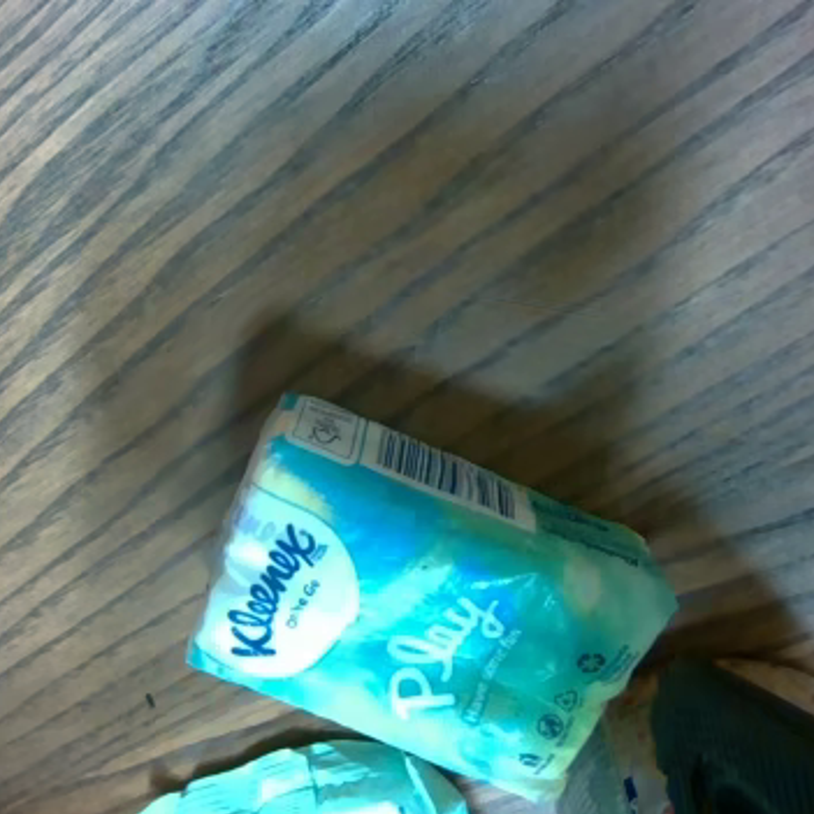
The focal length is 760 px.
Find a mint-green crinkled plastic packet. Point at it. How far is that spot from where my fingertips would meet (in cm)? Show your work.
Where the fingertips would meet: at (295, 690), depth ≈ 9.5 cm
Mint-green crinkled plastic packet: at (439, 611), depth ≈ 12.8 cm
Forward = object depth - fingertip depth = 12.8 - 9.5 = 3.3 cm
Right of the fingertips ≈ 2.4 cm
Down from the fingertips ≈ -0.1 cm
Straight-line distance = √(forward² + right² + down²) = √(3.3² + 2.4² + (-0.1)²) = 4.1 cm
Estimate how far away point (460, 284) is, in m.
0.133
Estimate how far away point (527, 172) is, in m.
0.125
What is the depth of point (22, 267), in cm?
14.5
